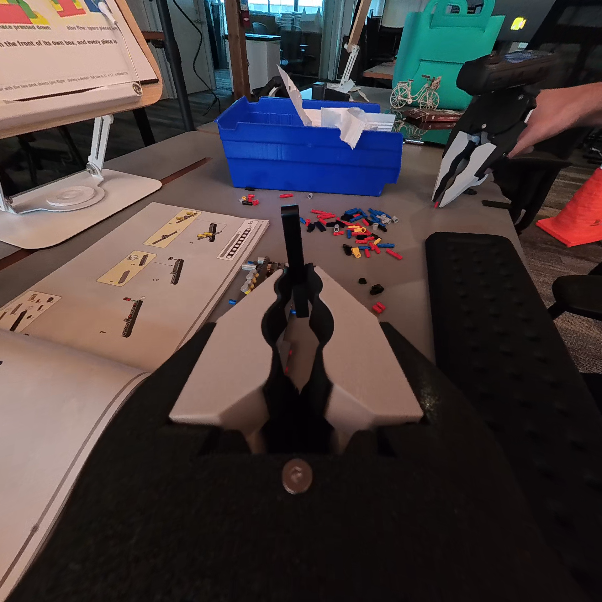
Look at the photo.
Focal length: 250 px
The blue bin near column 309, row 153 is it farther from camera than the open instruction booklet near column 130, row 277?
yes
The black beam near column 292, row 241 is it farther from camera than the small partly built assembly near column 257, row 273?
no
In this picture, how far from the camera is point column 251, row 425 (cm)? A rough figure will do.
7 centimeters
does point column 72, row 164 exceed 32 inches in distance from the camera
yes
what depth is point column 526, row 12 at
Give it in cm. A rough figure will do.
425 centimeters
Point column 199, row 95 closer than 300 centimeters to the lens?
no
